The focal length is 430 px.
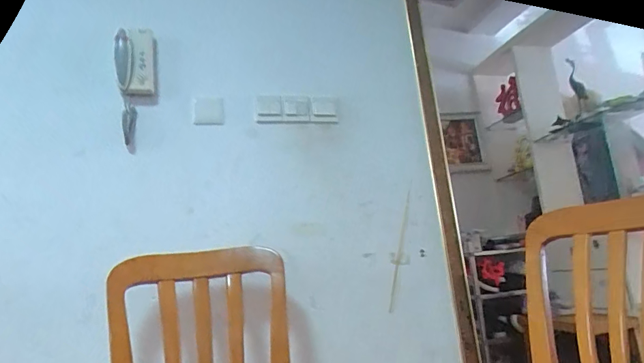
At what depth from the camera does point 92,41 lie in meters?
1.288

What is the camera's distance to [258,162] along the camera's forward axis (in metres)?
1.374

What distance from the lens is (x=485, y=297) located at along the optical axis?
2494 millimetres

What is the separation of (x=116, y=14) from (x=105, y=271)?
78.0 cm

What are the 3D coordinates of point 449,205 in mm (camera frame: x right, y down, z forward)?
(421, 77, 1418)

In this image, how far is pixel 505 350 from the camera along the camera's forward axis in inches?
93.87

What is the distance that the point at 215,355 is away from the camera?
3.441ft

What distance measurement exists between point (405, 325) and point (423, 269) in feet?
0.605

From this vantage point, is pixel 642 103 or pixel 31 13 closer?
pixel 31 13

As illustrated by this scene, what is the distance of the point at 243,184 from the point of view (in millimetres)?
1364

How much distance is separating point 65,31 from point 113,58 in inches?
6.85

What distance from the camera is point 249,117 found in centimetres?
140.3

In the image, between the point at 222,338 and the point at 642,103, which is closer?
the point at 222,338

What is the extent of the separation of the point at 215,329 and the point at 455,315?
0.760 metres

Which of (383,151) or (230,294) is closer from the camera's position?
(230,294)

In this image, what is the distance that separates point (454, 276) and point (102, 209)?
1.131m

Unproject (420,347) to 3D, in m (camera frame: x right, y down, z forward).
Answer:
(0.300, 0.506, 1.313)

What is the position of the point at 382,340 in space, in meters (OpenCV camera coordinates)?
(0.180, 0.474, 1.287)

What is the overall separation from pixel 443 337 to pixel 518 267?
144.1 cm

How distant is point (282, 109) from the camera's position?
1392 mm

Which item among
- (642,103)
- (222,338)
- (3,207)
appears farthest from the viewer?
(642,103)

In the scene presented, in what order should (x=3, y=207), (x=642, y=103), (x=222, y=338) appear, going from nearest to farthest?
(x=222, y=338)
(x=3, y=207)
(x=642, y=103)

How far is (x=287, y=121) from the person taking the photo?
137.9 centimetres
